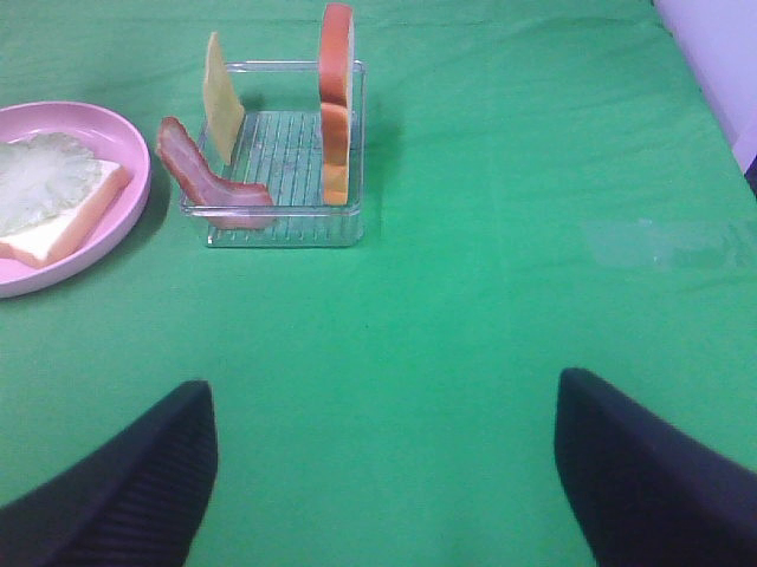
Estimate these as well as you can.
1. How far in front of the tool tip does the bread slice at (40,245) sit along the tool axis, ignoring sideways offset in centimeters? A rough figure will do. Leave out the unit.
32
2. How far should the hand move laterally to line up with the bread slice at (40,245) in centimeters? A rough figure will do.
24 to the left
